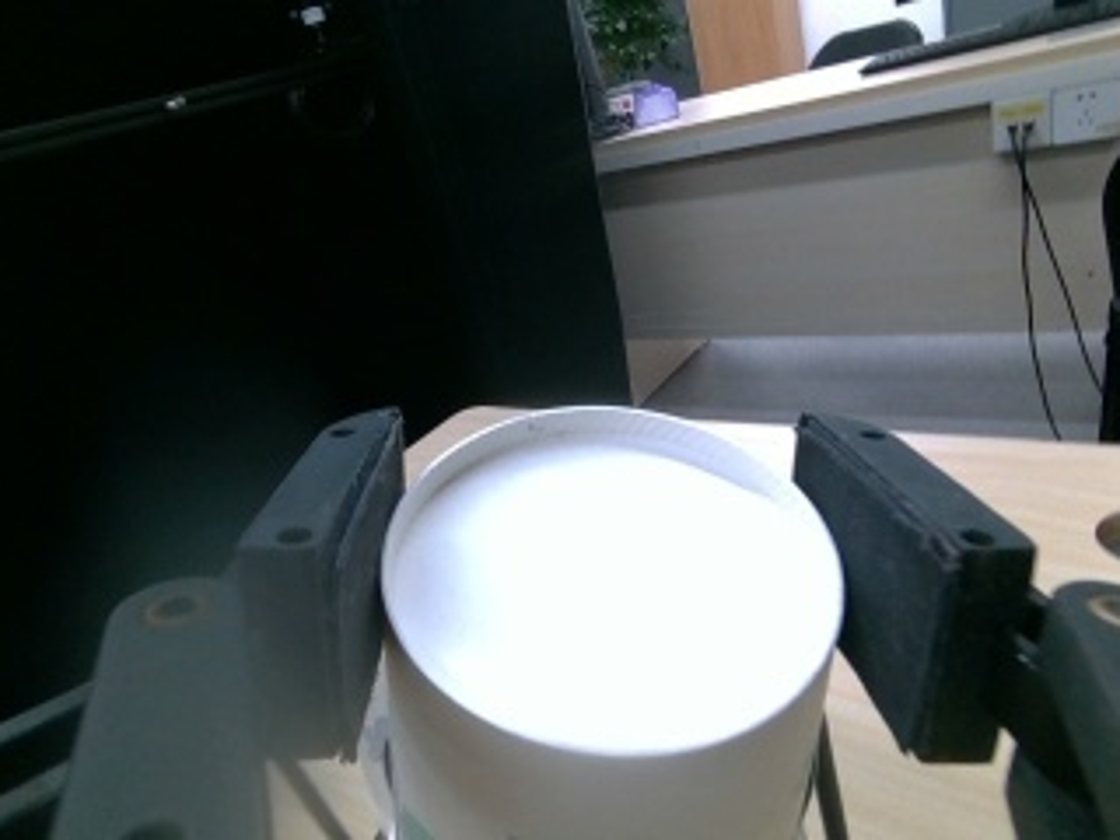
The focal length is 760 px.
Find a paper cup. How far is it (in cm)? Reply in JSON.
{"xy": [610, 568], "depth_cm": 8.5}
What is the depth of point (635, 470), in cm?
9.8
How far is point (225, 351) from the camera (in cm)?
121.2
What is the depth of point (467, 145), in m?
1.378
